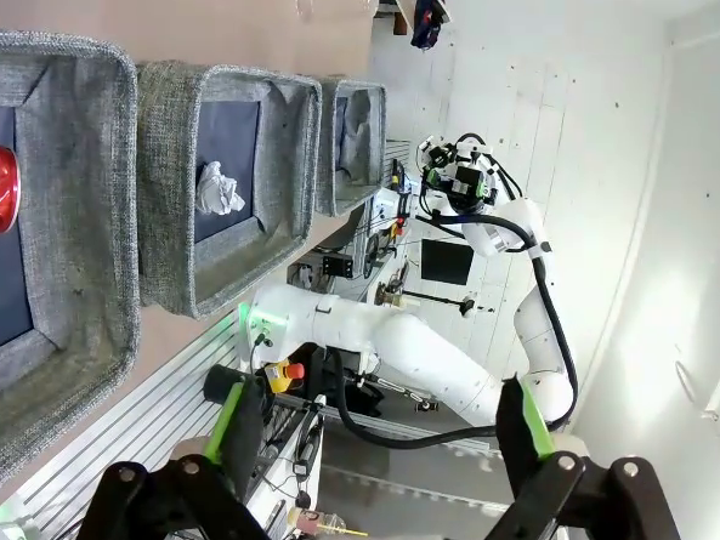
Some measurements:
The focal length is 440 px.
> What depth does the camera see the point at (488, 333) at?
Approximately 376.4cm.
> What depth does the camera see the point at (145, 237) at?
Approximately 33.9cm.
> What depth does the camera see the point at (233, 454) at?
Approximately 10.7cm.
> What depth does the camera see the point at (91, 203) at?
Approximately 25.5cm.
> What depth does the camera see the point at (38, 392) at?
Approximately 24.1cm.
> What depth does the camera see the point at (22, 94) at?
Approximately 20.7cm.
